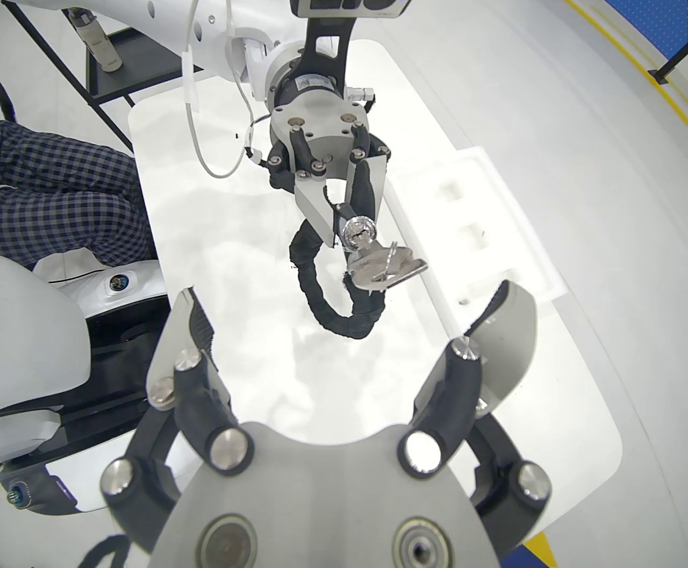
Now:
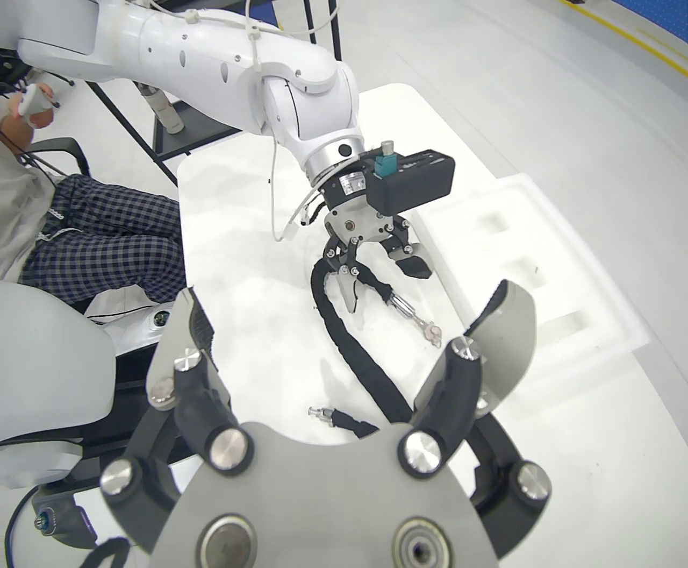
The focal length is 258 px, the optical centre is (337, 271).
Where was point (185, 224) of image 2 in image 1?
[143, 181]
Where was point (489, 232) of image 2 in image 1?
[448, 200]
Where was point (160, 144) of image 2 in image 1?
[95, 85]
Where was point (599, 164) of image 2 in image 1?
[542, 137]
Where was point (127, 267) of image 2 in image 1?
[75, 228]
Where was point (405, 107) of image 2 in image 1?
[375, 67]
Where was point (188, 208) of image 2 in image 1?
[145, 163]
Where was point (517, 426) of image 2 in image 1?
hidden
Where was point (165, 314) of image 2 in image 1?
[122, 278]
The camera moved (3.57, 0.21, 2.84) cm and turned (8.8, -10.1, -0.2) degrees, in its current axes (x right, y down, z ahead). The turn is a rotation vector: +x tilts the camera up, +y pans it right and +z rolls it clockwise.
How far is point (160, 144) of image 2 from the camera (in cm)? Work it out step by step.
Same point in image 1: (95, 85)
Lens distortion: too large to triangulate
Depth ≈ 96.9 cm
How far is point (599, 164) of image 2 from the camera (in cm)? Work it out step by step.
Same point in image 1: (542, 137)
Lens distortion: too large to triangulate
Depth ≈ 114.1 cm
